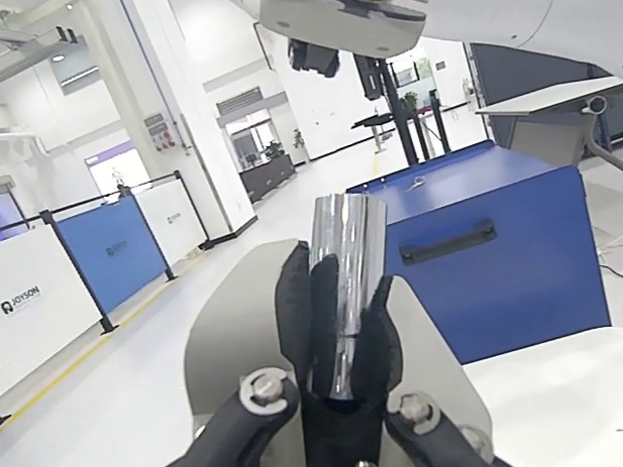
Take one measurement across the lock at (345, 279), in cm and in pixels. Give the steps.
True size ≈ 5.2 cm
Opposite edges: (340, 397), (349, 193)
Size in the image = √((349 - 340)² + (397 - 193)²) = 204 px
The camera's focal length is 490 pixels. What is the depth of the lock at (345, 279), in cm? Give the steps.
Depth = focal length × true size / size in the image = 490 × 5.2 / 204 = 12.5 cm
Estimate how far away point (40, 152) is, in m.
6.331
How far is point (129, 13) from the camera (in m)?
5.059
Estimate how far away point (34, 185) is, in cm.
626.2
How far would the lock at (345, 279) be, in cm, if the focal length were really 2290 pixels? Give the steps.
Depth = focal length × true size / size in the image = 2290 × 5.2 / 204 = 58.4 cm
